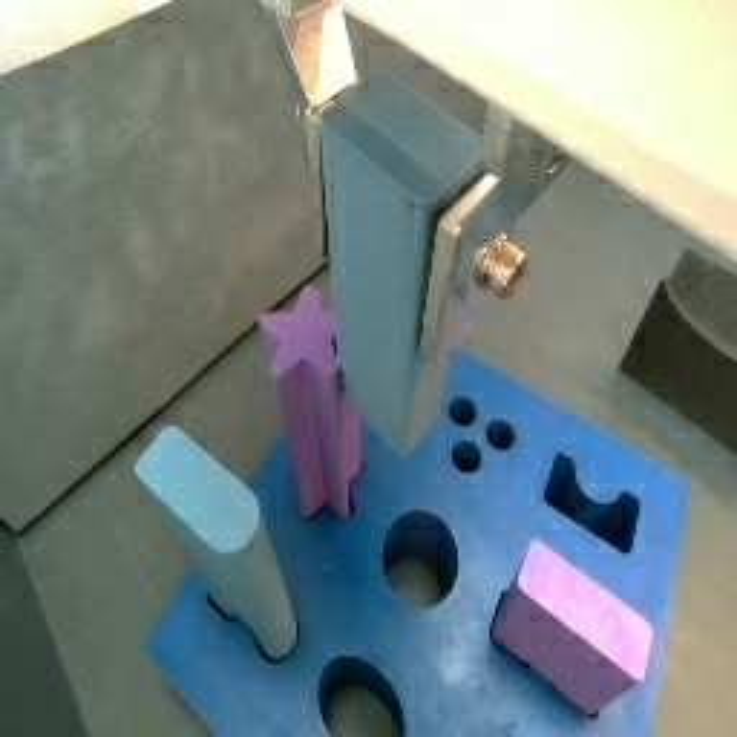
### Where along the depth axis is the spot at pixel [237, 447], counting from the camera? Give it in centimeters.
35.1 cm, roughly.

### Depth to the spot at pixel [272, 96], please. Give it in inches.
Depth: 16.3 in.

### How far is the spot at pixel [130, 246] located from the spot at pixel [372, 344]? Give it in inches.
Close to 10.7 in.

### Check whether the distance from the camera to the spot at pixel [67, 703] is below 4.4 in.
nope

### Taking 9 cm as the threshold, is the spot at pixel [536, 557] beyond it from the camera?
yep

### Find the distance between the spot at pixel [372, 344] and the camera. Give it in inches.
Approximately 6.5 in.

